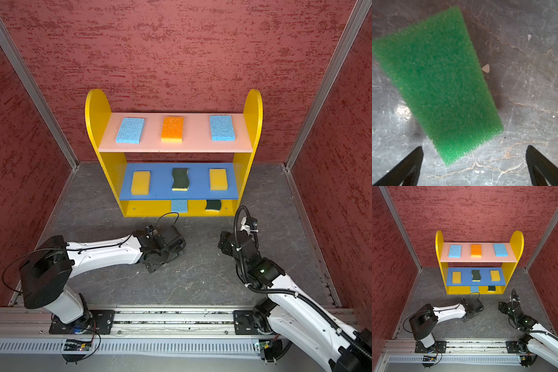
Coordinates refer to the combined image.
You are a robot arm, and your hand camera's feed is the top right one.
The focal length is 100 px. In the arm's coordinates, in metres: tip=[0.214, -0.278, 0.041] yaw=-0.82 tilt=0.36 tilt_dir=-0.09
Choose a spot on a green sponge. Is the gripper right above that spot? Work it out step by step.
Green sponge: at (436, 80)
Going straight down, the gripper lands at: (472, 145)
Error right in the image ~ -0.028 m
Error up in the image ~ 0.061 m
Image right, in the arm's axes = (cos(yaw), sin(yaw)) = (cos(-0.82), sin(-0.82)) = (0.682, -0.731)
Image up, in the arm's axes = (-sin(yaw), cos(yaw)) = (0.731, 0.682)
Move = error right * image right + error up * image up = -0.028 * (0.682, -0.731) + 0.061 * (0.731, 0.682) = (0.025, 0.062) m
Target = tip + move = (0.214, -0.278) + (0.025, 0.062) = (0.239, -0.216) m
Distance to move = sqrt(0.025**2 + 0.062**2) = 0.067 m
Lined up (within 0.02 m)? 0.067 >= 0.02, so no
